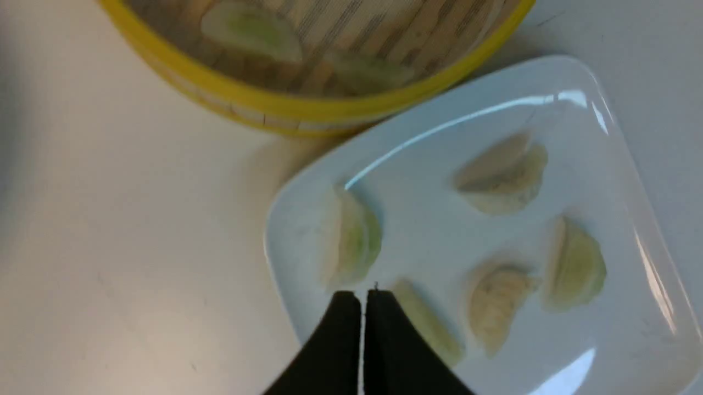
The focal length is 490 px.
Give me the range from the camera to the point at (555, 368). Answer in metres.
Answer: 0.321m
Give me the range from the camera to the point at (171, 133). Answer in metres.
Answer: 0.277m
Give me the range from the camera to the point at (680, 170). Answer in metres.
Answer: 0.345m
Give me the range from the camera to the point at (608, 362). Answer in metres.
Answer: 0.328m
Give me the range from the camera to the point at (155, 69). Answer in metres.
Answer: 0.265m
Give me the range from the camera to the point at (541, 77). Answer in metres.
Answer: 0.303m
